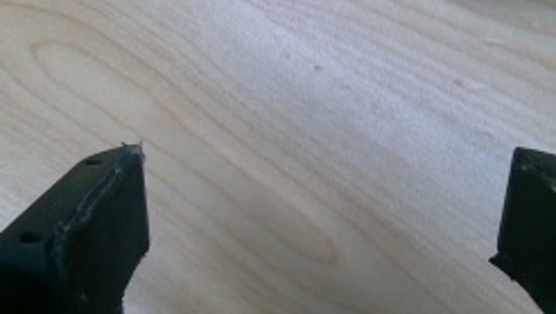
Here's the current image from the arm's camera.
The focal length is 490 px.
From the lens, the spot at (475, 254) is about 12.9 centimeters away.
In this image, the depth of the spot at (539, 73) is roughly 14.0 centimeters.
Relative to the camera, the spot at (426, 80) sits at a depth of 13.9 centimeters.
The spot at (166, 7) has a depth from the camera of 14.4 centimeters.
